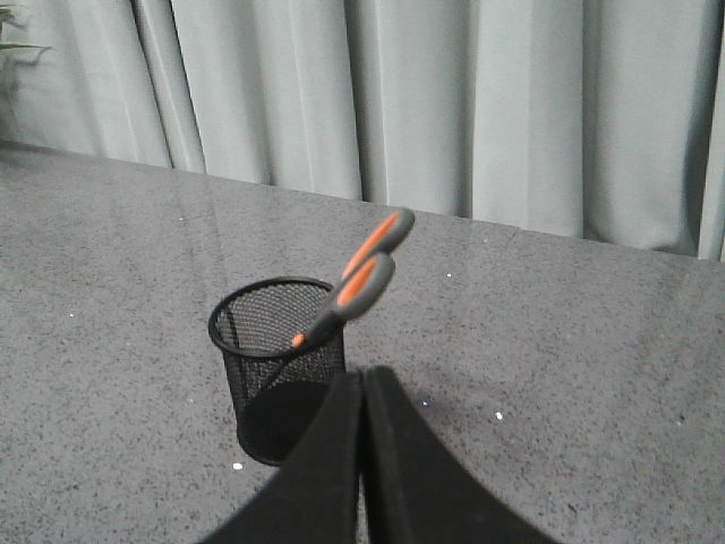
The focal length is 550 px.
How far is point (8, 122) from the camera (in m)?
1.047
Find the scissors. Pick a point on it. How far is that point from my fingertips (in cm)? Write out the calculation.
Where the fingertips would meet: at (370, 410), depth: about 11.7 cm
Scissors: at (368, 272), depth: about 29.9 cm
Forward = object depth - fingertip depth = 29.9 - 11.7 = 18.2 cm
Right of the fingertips: about 0.0 cm
Down from the fingertips: about -2.5 cm
Distance = sqrt(forward^2 + right^2 + down^2) = sqrt(18.2^2 + 0.0^2 + (-2.5)^2) = 18.4 cm
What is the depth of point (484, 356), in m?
0.456
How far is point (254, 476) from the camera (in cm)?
36.3
